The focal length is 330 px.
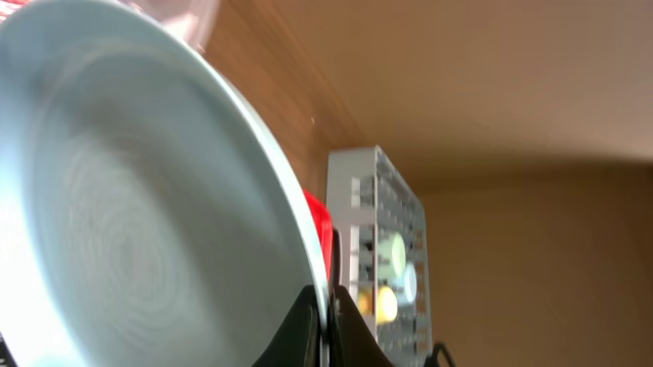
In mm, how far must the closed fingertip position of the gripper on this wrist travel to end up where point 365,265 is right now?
503

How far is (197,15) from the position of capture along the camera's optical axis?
39.5 cm

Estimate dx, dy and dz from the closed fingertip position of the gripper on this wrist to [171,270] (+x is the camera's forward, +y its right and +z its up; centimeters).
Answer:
(4.7, -6.6, -0.4)

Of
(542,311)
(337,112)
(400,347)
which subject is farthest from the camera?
(542,311)

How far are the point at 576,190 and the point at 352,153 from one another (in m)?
0.797

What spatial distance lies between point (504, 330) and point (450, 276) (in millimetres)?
208

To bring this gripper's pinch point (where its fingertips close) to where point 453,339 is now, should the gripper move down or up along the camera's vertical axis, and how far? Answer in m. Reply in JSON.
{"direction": "down", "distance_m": 0.441}

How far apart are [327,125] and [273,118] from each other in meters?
0.192

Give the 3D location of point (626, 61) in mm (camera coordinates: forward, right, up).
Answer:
(617, 565, 231)

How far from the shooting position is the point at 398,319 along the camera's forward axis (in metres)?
0.852

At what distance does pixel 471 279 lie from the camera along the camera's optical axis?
1040 millimetres

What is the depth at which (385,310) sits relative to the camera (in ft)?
1.834

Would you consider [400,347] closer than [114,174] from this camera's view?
No

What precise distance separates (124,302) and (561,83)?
828 mm

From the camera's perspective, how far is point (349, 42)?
62.6cm

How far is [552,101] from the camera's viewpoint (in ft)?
2.404

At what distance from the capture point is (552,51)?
0.609 m

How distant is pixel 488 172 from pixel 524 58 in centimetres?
48.2

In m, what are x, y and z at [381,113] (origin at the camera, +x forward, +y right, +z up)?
(0.819, 0.133, 0.175)

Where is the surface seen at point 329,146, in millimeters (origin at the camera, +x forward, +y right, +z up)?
(692, 4, 79)

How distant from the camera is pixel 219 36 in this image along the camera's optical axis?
1.403 ft

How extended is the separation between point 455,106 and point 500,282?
0.581 m

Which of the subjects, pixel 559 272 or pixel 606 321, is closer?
pixel 606 321

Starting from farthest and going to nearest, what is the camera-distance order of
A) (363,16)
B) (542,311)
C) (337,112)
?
(542,311), (337,112), (363,16)

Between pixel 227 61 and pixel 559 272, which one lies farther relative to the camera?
pixel 559 272

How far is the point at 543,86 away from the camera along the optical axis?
2.272 ft

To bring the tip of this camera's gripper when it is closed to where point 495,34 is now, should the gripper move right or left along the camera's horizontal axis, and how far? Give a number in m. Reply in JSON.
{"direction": "right", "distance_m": 0.300}
